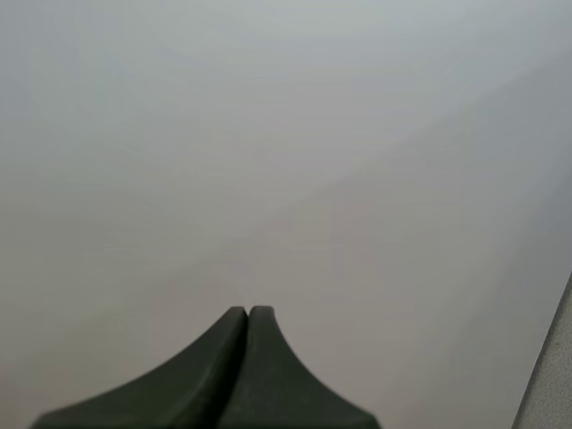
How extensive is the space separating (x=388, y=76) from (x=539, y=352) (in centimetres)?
37.8

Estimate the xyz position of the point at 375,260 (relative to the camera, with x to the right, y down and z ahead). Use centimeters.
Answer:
(9.3, 4.9, 38.9)

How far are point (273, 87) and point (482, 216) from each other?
0.251 meters

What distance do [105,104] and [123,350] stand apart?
0.243 meters

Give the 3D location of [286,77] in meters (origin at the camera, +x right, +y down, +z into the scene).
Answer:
(0.000, -0.122, 0.336)

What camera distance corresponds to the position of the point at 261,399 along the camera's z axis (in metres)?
0.061

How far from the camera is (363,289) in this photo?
1.303 ft

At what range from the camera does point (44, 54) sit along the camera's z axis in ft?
1.014

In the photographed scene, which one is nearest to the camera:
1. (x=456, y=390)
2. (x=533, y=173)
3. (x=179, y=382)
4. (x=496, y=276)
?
(x=179, y=382)

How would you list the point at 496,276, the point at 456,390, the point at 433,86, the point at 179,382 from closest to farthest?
the point at 179,382 < the point at 433,86 < the point at 496,276 < the point at 456,390

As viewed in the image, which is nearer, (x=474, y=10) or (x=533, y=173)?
(x=474, y=10)

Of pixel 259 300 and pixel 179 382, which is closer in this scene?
pixel 179 382

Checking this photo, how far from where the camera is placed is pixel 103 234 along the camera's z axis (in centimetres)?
35.1

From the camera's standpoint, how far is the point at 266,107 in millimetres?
340

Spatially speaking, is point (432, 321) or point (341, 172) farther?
point (432, 321)

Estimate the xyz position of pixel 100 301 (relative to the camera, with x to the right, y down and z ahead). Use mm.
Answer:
(-183, 86, 369)

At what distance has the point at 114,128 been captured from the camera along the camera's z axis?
32.9cm

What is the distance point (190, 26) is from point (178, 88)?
5.2 centimetres

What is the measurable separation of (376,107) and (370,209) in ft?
0.320

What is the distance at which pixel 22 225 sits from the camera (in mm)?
341

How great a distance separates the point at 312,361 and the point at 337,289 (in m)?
0.093

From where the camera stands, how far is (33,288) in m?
0.357

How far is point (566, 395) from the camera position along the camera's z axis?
1.364ft
